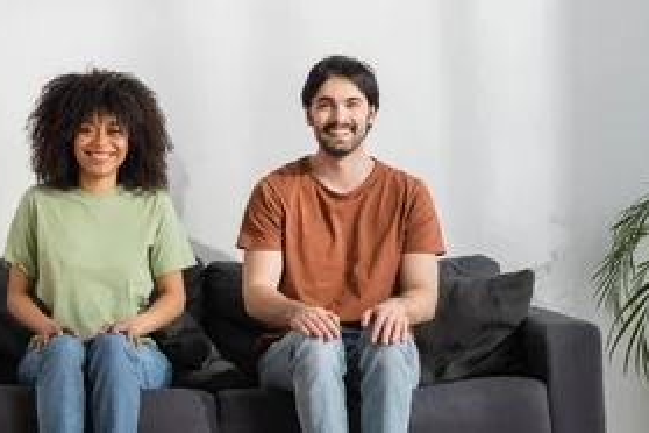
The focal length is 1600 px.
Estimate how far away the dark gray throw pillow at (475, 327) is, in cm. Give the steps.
Endpoints: (416, 329), (518, 328)
True span ≈ 23.0 cm
Span in the image = √((518 - 416)² + (329 - 328)²) = 102 px
Distance from the camera = focal length × true span / span in the image = 1600 × 23.0 / 102 = 360.8 cm
